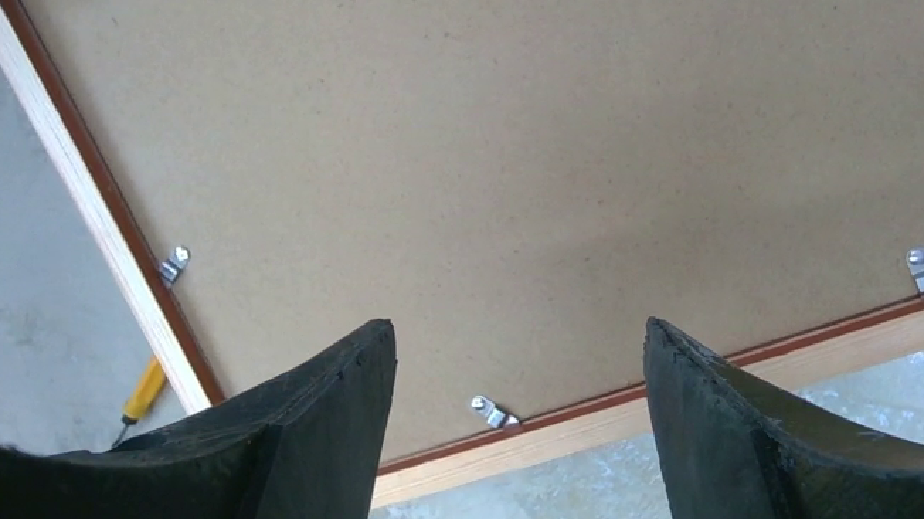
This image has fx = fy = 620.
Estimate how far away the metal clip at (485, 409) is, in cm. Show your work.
Actual span ≈ 2.1 cm
Endpoints: (471, 400), (512, 427)
Apparent span = √((512 - 471)² + (427 - 400)²) = 49 px
Depth = focal length × actual span / apparent span = 620 × 2.1 / 49 = 26.6 cm
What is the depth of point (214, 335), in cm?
26.5
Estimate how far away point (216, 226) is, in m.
0.259
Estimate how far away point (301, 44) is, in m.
0.247
